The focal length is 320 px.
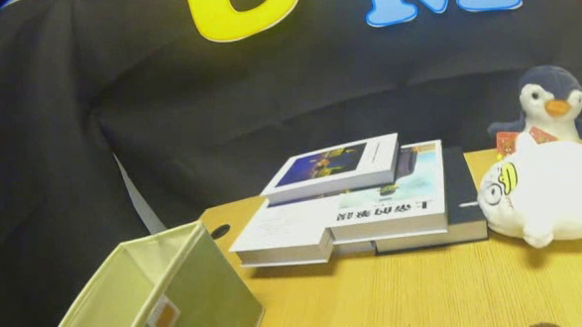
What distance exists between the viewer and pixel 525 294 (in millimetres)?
240

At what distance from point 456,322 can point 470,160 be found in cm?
42.4

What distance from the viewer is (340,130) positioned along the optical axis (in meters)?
0.79

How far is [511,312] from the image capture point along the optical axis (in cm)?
23.0

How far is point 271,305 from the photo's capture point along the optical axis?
411 mm

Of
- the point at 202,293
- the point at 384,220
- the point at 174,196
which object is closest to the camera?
the point at 202,293

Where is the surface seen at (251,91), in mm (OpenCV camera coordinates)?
(-108, -212, 817)

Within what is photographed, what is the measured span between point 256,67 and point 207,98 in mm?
165

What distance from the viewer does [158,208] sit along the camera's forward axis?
109.2 cm

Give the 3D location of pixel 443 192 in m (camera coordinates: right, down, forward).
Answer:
(0.195, 0.038, 0.386)

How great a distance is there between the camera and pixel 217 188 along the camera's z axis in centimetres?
96.8

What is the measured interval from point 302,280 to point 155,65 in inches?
32.05

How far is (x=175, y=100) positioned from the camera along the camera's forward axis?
89.3cm

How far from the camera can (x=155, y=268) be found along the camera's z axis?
44.0cm

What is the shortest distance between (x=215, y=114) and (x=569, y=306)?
88.0cm

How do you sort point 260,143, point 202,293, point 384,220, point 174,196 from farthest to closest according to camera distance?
1. point 174,196
2. point 260,143
3. point 384,220
4. point 202,293

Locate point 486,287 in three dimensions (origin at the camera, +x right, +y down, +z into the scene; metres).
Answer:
(0.207, 0.147, 0.277)

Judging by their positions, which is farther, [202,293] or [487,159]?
[487,159]

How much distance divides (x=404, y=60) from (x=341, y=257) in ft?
1.68

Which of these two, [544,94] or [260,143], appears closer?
[544,94]

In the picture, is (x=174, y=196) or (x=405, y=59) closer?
(x=405, y=59)

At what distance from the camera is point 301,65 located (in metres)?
0.75

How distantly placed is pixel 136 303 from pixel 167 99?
2.178 feet
